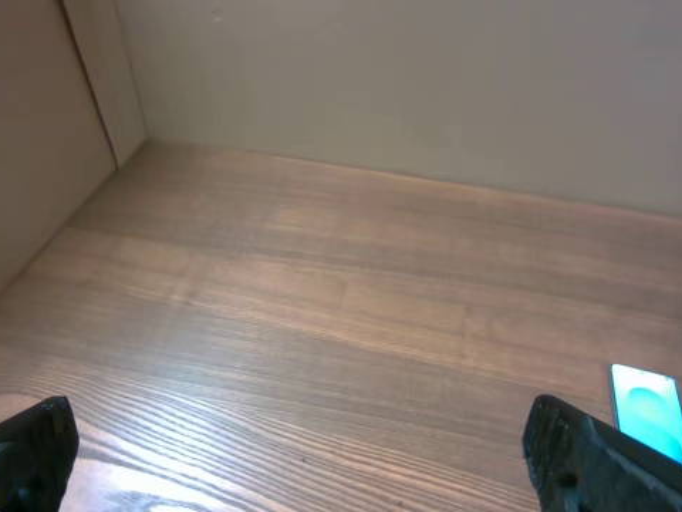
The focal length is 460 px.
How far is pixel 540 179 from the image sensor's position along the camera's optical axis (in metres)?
0.810

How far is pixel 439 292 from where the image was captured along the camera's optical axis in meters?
0.657

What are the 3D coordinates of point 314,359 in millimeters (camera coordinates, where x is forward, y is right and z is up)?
(569, -34, -127)

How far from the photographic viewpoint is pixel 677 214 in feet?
2.635

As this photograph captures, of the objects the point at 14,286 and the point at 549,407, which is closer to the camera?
the point at 549,407

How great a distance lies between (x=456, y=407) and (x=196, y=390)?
0.301 metres

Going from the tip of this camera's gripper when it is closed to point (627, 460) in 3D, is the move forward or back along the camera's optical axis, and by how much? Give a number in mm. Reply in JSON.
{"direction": "back", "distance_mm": 24}

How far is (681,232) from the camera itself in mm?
772

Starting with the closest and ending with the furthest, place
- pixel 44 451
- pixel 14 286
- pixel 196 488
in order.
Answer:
1. pixel 44 451
2. pixel 196 488
3. pixel 14 286

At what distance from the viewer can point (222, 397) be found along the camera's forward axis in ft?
1.720

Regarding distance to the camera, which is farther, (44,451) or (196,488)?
(196,488)

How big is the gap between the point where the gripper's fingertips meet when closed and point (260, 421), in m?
0.446

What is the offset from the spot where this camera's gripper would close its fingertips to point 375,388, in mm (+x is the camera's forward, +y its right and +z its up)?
(449, 48, -122)

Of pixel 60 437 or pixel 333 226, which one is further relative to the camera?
pixel 333 226

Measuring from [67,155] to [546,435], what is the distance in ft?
2.631

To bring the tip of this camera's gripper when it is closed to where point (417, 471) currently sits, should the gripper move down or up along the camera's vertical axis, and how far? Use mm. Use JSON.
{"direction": "down", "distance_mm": 188}

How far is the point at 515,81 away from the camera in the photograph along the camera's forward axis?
70.6 cm

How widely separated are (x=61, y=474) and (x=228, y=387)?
0.469 metres

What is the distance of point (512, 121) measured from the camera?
750 mm

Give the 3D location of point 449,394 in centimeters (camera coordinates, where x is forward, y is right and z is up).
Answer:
(54.6, 12.5, -16.1)

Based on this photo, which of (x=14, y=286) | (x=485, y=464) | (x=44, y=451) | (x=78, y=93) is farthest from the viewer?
(x=78, y=93)

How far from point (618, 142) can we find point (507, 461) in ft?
1.722

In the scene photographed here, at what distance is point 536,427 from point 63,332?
62.9 centimetres

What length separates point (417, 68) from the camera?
720 mm

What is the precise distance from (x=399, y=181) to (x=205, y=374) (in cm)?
48.3

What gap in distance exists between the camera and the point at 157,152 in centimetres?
87.6

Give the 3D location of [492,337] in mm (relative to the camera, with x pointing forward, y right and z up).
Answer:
(606, 192, -105)
